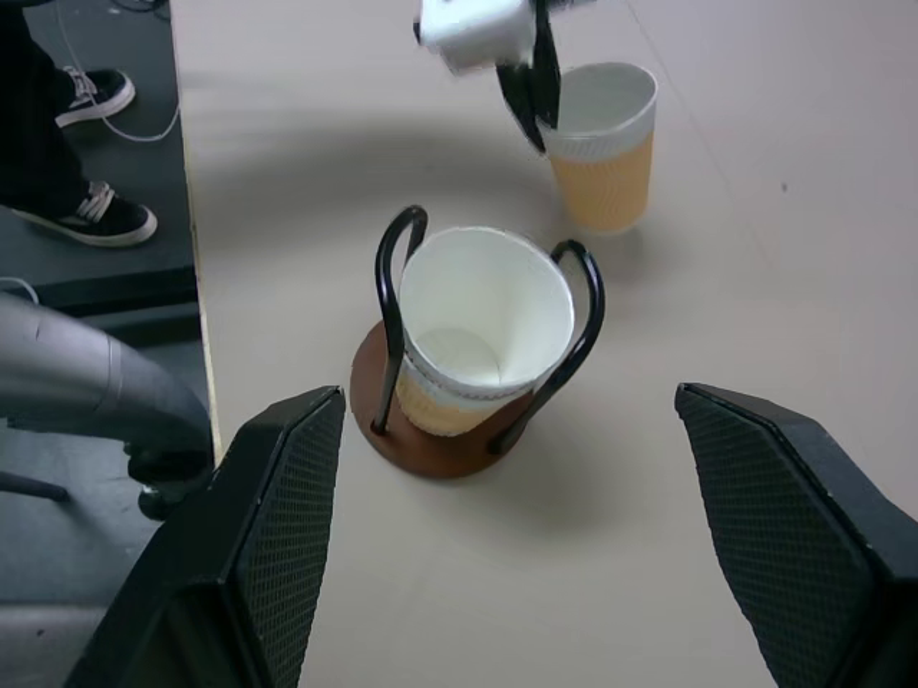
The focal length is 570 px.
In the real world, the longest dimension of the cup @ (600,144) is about 99mm.
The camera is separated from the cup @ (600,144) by 319mm.
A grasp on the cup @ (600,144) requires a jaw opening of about 64mm.
